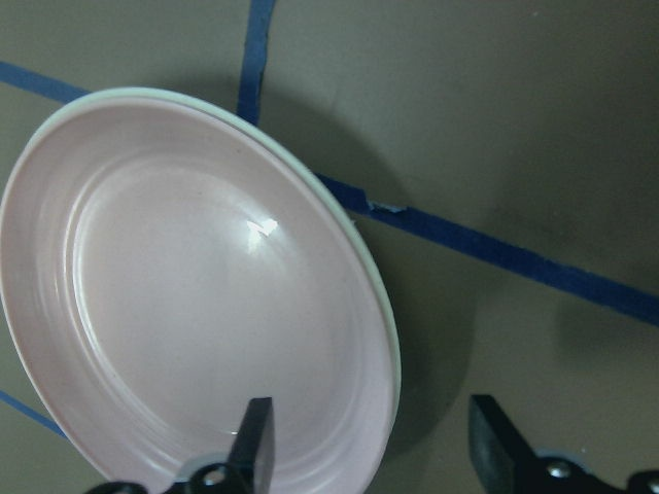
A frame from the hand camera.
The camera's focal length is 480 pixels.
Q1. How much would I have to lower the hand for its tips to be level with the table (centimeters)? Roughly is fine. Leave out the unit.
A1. 5

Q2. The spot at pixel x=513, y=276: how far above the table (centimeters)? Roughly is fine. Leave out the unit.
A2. 0

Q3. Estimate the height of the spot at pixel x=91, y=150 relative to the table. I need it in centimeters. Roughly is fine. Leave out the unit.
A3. 2

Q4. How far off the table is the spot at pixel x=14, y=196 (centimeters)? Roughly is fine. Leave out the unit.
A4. 3

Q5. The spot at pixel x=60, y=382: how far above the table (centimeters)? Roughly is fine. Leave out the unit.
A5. 3

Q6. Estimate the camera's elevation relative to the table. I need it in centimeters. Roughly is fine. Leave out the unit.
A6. 17

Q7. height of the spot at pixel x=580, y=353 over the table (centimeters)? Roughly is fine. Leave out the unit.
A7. 0

